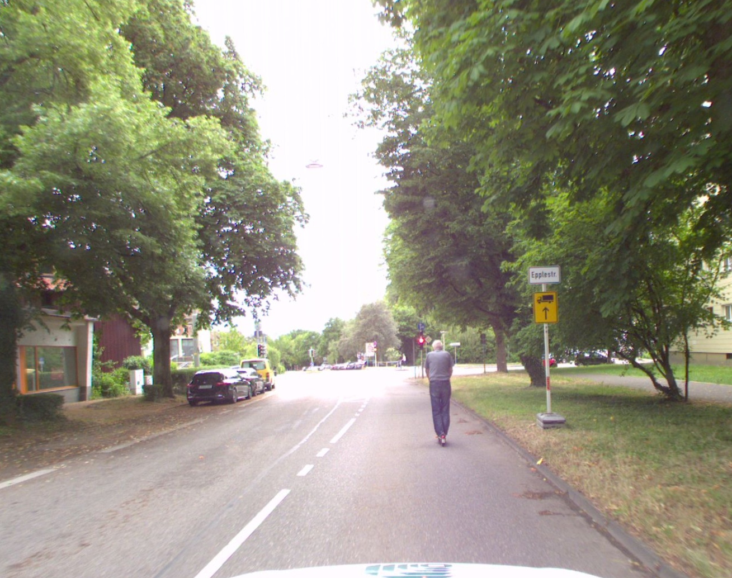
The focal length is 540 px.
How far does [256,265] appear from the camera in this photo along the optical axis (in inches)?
842

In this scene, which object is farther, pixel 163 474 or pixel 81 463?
pixel 81 463

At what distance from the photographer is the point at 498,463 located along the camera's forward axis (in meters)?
7.56

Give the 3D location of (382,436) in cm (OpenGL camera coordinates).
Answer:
(35, -299, -1078)

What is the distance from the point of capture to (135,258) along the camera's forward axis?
651 inches

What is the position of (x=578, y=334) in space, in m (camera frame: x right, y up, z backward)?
(5.48, -1.18, -13.55)

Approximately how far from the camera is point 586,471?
19.4 ft

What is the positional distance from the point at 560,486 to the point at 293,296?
67.2 feet

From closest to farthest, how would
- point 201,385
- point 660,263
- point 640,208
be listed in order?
1. point 640,208
2. point 660,263
3. point 201,385

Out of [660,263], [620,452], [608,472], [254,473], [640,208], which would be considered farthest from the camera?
[660,263]

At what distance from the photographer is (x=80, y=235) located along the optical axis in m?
11.8

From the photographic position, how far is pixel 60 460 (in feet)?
30.2

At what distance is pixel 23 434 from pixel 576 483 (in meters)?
12.2

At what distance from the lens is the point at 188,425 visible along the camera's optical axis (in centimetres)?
1403

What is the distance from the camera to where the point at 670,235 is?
11.9m

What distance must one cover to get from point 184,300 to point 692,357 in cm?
1360

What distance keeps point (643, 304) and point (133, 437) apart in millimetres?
13179

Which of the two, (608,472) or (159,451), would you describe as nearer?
(608,472)

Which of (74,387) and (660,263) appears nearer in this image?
(660,263)

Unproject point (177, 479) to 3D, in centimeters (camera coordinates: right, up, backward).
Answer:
(-252, -255, -723)

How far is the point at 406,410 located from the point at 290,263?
8797 millimetres

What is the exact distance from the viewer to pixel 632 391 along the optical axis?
16413 millimetres

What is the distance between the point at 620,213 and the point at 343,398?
1739 centimetres
